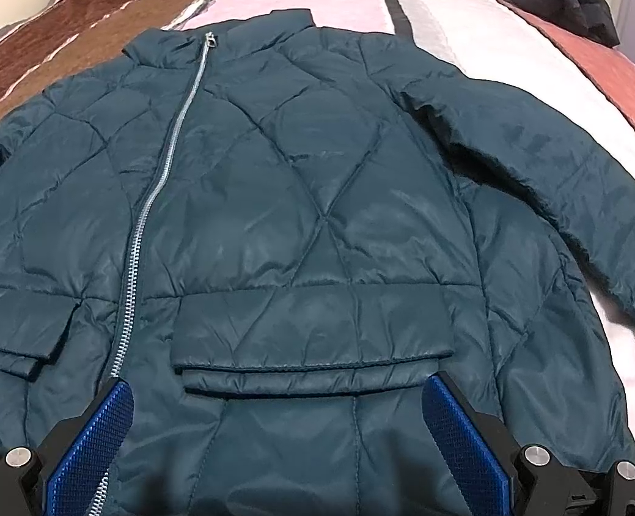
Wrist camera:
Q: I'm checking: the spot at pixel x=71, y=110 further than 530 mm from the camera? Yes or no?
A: No
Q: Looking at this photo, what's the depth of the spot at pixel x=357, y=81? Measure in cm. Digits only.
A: 30.9
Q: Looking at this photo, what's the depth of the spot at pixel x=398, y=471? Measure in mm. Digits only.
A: 133
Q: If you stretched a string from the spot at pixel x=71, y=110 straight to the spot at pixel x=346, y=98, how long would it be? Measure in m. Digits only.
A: 0.279
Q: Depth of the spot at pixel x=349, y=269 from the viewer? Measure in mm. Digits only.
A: 193
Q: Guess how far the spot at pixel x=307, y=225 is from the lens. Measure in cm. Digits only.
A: 20.8
